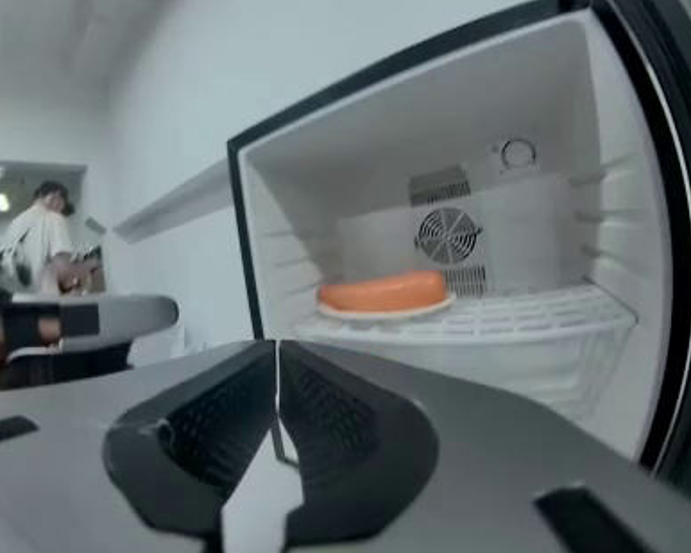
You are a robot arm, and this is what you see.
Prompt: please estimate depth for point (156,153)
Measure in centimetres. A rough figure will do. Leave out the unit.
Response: 115

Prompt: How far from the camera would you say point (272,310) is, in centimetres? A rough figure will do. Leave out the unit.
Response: 32

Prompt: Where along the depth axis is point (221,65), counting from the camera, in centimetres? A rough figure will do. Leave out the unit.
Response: 80

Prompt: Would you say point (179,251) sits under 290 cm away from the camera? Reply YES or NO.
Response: YES

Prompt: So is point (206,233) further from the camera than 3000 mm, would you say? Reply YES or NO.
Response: NO

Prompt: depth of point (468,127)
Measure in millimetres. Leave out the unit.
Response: 314

